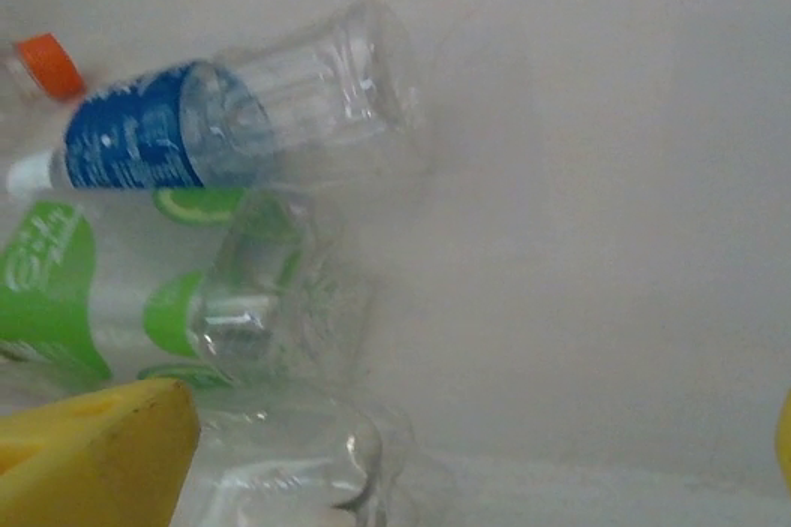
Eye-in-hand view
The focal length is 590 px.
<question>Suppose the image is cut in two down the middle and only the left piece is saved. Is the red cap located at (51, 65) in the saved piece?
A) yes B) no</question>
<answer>A)</answer>
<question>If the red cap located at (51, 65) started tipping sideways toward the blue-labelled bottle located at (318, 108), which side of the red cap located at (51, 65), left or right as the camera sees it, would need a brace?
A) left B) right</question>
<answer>B)</answer>
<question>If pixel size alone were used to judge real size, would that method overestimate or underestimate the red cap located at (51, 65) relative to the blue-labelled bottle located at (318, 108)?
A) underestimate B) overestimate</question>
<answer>A)</answer>
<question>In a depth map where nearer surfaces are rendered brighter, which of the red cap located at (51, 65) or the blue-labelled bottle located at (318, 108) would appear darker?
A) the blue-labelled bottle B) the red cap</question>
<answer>B)</answer>
